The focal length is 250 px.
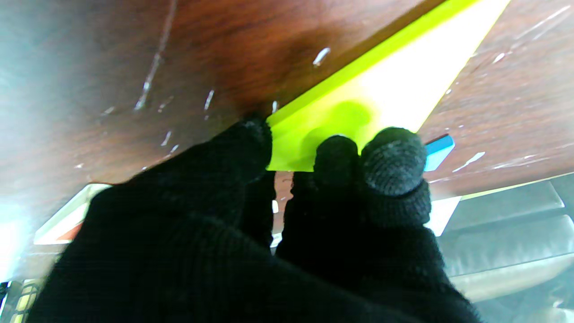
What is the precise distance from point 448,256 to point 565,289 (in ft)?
0.650

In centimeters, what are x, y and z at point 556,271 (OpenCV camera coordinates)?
(51.7, 22.0, 46.2)

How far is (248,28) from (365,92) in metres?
0.053

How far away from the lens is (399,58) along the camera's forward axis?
0.087m

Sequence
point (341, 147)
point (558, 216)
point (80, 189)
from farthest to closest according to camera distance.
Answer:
1. point (558, 216)
2. point (80, 189)
3. point (341, 147)

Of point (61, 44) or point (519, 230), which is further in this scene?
point (519, 230)

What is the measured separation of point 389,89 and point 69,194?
0.639 feet

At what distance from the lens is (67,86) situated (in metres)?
0.076

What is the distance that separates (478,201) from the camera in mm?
539

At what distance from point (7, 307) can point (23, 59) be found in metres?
1.023

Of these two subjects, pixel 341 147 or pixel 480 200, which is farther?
pixel 480 200

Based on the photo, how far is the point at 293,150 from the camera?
123 millimetres

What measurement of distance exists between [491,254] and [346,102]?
60.4cm

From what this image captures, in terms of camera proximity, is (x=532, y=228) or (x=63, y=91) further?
(x=532, y=228)

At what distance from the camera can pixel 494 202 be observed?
1.740 ft

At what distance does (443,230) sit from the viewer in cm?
53.8

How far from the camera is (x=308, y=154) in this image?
0.423 ft

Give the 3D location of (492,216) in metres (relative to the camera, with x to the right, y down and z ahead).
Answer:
(0.438, 0.126, 0.523)

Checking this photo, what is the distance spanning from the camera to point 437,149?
0.578ft

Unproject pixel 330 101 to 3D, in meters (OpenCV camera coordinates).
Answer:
(0.017, -0.023, 0.099)

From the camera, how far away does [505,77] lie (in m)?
0.114

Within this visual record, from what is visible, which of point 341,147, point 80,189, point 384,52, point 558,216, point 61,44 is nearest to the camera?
point 61,44

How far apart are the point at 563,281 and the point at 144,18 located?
2.411 feet
